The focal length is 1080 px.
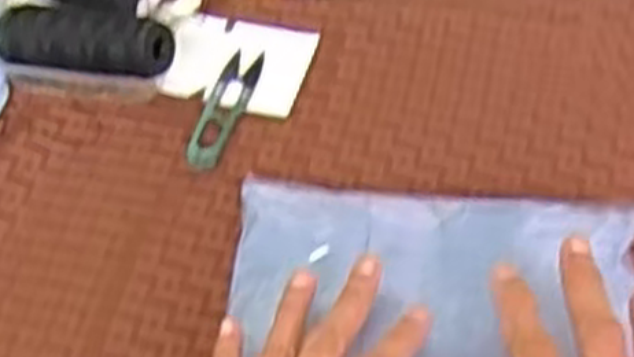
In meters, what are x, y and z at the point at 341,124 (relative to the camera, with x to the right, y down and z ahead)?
(0.014, -0.033, 0.670)

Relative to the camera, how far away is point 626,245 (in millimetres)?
584

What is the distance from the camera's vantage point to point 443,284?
547mm

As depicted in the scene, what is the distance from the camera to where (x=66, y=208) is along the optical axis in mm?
626

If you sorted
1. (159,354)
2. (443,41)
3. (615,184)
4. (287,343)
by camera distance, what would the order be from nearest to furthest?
(287,343) < (159,354) < (615,184) < (443,41)

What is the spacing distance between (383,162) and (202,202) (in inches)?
4.37

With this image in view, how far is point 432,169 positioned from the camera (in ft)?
2.141

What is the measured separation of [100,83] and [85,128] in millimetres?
39

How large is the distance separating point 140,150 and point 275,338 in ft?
0.657

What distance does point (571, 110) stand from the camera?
0.679 meters

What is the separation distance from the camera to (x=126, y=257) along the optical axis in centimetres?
60.3

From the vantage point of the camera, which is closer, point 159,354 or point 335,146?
point 159,354

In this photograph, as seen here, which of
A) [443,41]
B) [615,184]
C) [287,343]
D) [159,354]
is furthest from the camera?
[443,41]

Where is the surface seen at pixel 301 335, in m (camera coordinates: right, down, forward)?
(-0.007, 0.073, 0.502)

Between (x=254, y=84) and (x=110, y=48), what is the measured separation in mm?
100

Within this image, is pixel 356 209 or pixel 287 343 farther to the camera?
pixel 356 209

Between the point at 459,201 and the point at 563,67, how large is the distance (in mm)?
145

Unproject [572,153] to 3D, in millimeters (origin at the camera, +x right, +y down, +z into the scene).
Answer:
(148, -14, 661)

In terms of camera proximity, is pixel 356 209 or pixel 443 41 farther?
pixel 443 41

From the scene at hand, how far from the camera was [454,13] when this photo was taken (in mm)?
727

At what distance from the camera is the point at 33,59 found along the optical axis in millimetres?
659

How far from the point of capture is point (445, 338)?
527 mm

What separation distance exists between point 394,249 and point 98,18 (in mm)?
232
